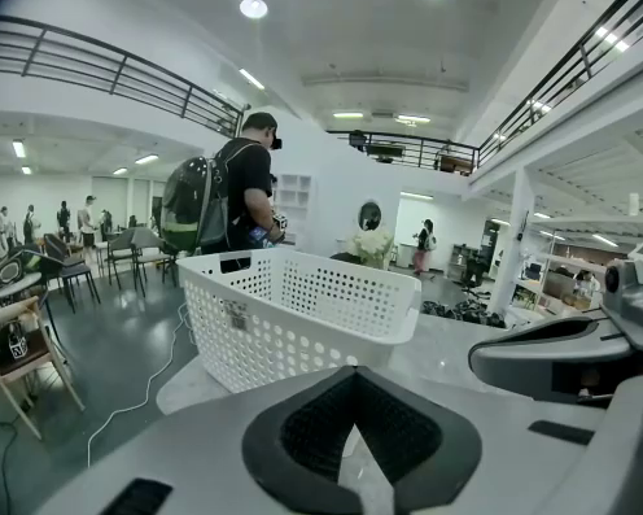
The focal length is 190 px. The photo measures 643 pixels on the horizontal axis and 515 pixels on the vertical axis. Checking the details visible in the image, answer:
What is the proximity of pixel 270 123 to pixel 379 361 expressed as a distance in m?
1.245

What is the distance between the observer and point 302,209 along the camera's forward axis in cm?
377.6

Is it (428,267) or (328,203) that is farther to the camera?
(428,267)

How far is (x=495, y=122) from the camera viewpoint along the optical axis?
277.0 cm

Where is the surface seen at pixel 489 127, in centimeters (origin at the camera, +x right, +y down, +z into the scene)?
(358.3, -303.0, 300.7)

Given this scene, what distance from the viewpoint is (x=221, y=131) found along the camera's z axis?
13.020ft

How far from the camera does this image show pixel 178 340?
4.584ft

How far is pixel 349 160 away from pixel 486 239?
3.907 metres

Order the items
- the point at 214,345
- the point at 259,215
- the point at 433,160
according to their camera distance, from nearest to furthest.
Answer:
the point at 214,345, the point at 259,215, the point at 433,160

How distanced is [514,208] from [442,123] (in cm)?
348.9

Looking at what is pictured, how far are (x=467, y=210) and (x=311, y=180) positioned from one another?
3955mm

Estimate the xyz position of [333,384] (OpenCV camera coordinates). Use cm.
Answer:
(0.4, 5.8, 7.9)

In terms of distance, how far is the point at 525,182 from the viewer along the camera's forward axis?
178.9 cm

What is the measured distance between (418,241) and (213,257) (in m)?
5.214

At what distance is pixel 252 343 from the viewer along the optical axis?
0.212 meters

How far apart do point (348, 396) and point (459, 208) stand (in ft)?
18.459

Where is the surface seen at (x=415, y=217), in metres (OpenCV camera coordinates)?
(2.433, -1.095, 4.736)

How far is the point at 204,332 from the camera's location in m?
0.279

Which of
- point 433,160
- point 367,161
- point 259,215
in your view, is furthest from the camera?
point 433,160

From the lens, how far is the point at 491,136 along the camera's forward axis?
2.900 metres

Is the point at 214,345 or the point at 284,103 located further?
the point at 284,103

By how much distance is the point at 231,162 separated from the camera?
827mm
